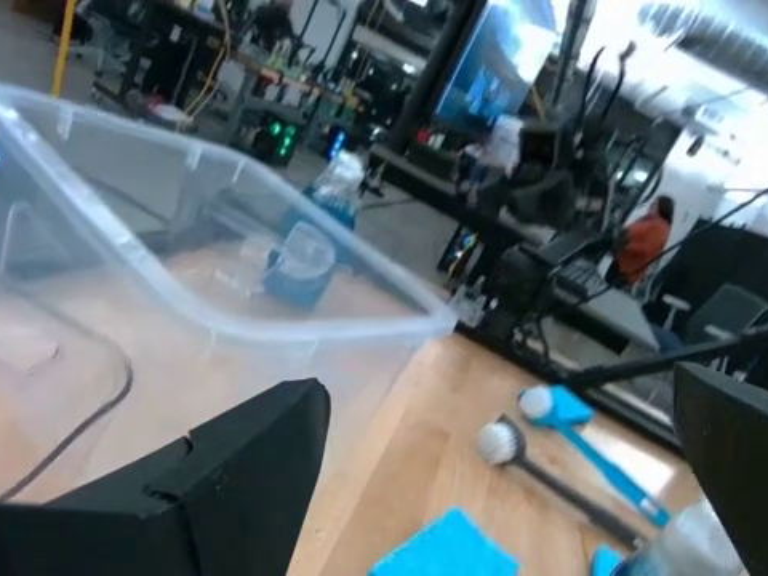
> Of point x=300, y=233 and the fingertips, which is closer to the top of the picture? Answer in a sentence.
Point x=300, y=233 is closer to the top edge than the fingertips.
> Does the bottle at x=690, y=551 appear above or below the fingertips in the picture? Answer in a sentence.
The bottle at x=690, y=551 appears below the fingertips in the picture.
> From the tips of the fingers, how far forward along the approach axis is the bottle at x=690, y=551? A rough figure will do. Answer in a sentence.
The forward distance from the fingertips along the gripper's pointing direction to the bottle at x=690, y=551 is 15 centimeters.
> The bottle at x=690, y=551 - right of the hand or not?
yes
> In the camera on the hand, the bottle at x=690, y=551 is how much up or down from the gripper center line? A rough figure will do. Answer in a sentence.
To line the gripper up with the bottle at x=690, y=551 in its own frame, it must move 21 centimeters down.
